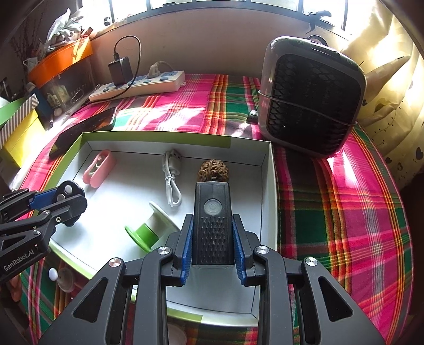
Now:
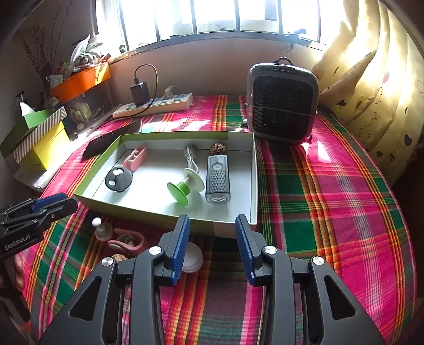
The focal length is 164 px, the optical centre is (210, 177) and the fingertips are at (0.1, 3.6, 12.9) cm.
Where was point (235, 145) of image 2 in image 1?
[239, 156]
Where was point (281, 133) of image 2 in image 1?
[305, 143]
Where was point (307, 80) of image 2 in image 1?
[355, 74]
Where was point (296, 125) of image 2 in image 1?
[328, 136]
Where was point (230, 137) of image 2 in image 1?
[233, 144]
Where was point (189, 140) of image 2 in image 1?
[171, 145]
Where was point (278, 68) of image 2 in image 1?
[317, 48]
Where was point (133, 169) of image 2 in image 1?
[94, 185]
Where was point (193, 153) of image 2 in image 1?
[174, 167]
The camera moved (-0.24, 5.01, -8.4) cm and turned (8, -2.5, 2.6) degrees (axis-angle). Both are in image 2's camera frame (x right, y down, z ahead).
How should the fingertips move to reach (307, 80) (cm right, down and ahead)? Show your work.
Match in image 1: (355, 74)
Lens distortion: too large to triangulate
Depth ≈ 17.4 cm
Right of the camera ≈ 14.0 cm
Down from the camera ≈ -14.2 cm
From the fingertips = (right, down, depth) - fingertips = (14.0, -14.2, 17.4) - (0.1, 3.6, 12.9) = (13.9, -17.8, 4.5) cm
Between the fingers? no
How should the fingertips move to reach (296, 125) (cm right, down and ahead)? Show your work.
Match in image 1: (328, 136)
Lens distortion: too large to triangulate
Depth ≈ 22.3 cm
Right of the camera ≈ 13.5 cm
Down from the camera ≈ -8.2 cm
From the fingertips = (right, down, depth) - fingertips = (13.5, -8.2, 22.3) - (0.1, 3.6, 12.9) = (13.4, -11.8, 9.4) cm
Between the fingers? no
